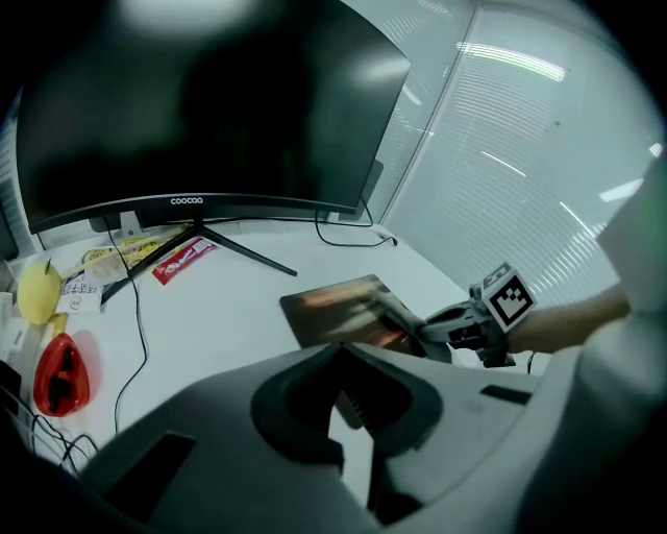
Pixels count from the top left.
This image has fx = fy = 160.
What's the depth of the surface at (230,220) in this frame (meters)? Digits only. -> 0.347
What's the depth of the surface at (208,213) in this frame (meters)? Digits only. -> 0.310
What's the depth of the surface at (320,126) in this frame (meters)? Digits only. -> 0.192
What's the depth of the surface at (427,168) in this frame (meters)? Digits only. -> 0.582
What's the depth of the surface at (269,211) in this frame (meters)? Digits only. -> 0.401
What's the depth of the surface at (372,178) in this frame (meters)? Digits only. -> 0.510
